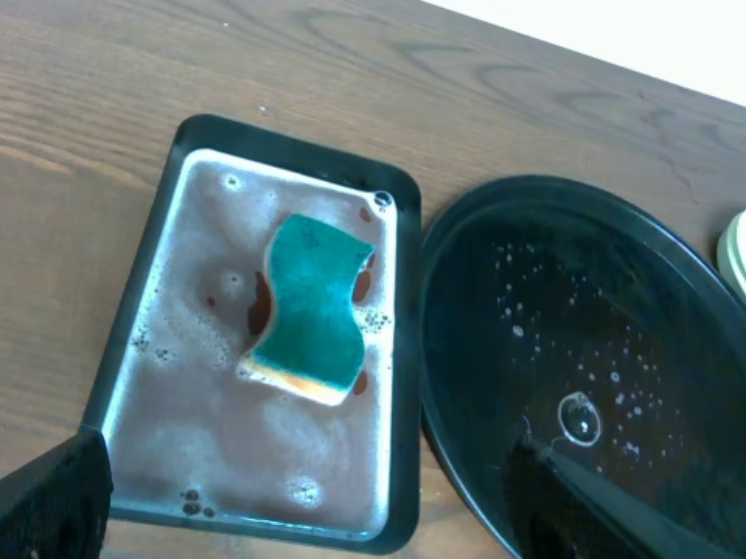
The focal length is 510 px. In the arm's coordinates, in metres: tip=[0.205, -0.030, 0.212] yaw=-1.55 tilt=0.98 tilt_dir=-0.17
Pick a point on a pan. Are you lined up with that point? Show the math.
Pan: at (198, 280)
Going straight down, the gripper lands at: (195, 520)
Error right in the image ≈ -0.016 m
Error up in the image ≈ 0.147 m
Image right, in the arm's axes = (cos(yaw), sin(yaw)) = (cos(-1.55), sin(-1.55)) = (0.021, -1.000)
Image up, in the arm's axes = (-sin(yaw), cos(yaw)) = (1.000, 0.021)
Move = error right · image right + error up · image up = -0.016 · (0.021, -1.000) + 0.147 · (1.000, 0.021) = (0.147, 0.019) m
Target = tip + move = (0.205, -0.030) + (0.147, 0.019) = (0.352, -0.011) m
Length of the move = √(0.147² + 0.019²) = 0.148 m
Lined up (within 0.02 m)? 0.148 ≥ 0.02, so no
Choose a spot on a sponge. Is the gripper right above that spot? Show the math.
Sponge: at (313, 303)
Going straight down, the gripper lands at: (195, 520)
Error right in the image ≈ 0.059 m
Error up in the image ≈ 0.131 m
Image right, in the arm's axes = (cos(yaw), sin(yaw)) = (cos(-1.55), sin(-1.55)) = (0.021, -1.000)
Image up, in the arm's axes = (-sin(yaw), cos(yaw)) = (1.000, 0.021)
Move = error right · image right + error up · image up = 0.059 · (0.021, -1.000) + 0.131 · (1.000, 0.021) = (0.132, -0.056) m
Target = tip + move = (0.205, -0.030) + (0.132, -0.056) = (0.337, -0.086) m
Length of the move = √(0.132² + (-0.056)²) = 0.143 m
Lined up (within 0.02 m)? 0.143 ≥ 0.02, so no
